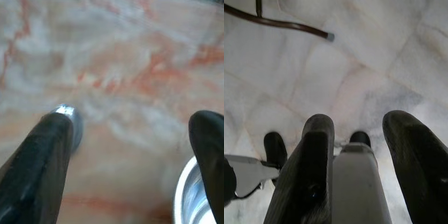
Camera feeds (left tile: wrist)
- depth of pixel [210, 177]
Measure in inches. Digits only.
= 3.2
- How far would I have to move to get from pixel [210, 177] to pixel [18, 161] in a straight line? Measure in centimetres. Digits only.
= 6.3
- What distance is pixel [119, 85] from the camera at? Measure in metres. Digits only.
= 0.295
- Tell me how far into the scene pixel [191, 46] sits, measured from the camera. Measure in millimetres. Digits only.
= 430
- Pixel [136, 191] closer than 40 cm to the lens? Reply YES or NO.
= YES
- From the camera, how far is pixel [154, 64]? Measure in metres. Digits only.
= 0.352
